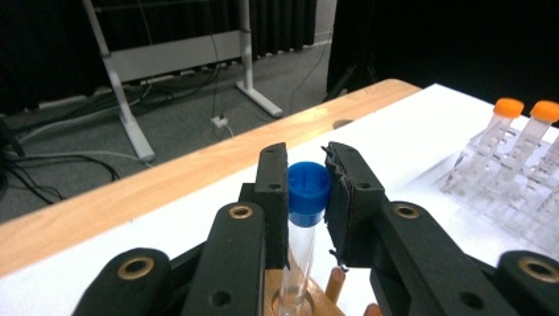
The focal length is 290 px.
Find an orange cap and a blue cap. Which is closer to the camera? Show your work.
Orange cap: pixel (509, 107), depth ≈ 26.1 cm
Blue cap: pixel (309, 175), depth ≈ 9.4 cm
Depths: 9.4 < 26.1
Closer: blue cap
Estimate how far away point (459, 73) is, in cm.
103.7
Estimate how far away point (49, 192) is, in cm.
117.9
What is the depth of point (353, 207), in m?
0.076
